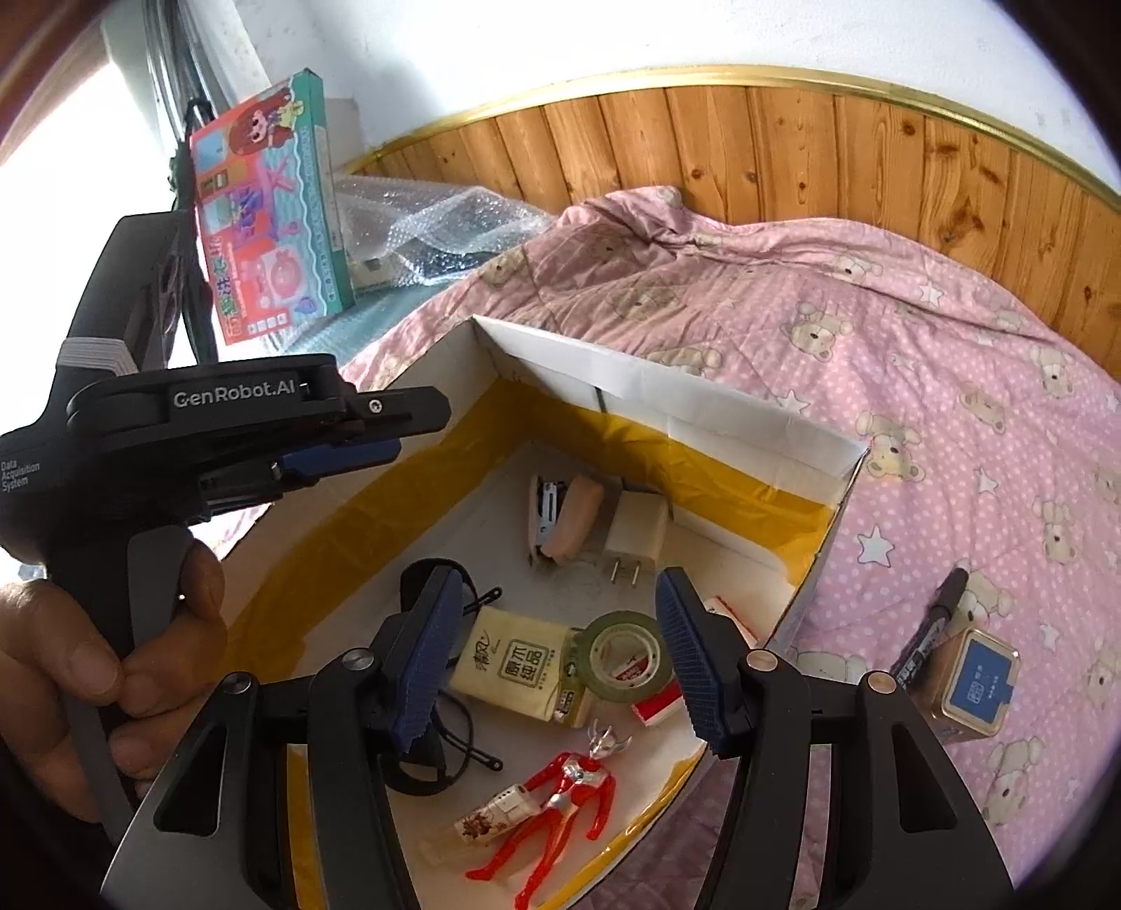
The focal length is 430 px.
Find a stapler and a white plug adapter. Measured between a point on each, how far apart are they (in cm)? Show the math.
Stapler: at (565, 515), depth ≈ 26.1 cm
White plug adapter: at (635, 536), depth ≈ 24.2 cm
Difference across the image ≈ 4.1 cm
Depth difference = 26.1 - 24.2 = 1.9 cm
Total distance = sqrt(difference across the image^2 + depth difference^2) = sqrt(4.1^2 + 1.9^2) = 4.5 cm
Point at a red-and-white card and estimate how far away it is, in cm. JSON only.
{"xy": [659, 701], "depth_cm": 18.4}
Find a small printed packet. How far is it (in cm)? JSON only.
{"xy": [494, 816], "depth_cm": 16.0}
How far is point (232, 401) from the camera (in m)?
0.082
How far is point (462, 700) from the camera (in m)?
0.220
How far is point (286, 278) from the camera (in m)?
0.613
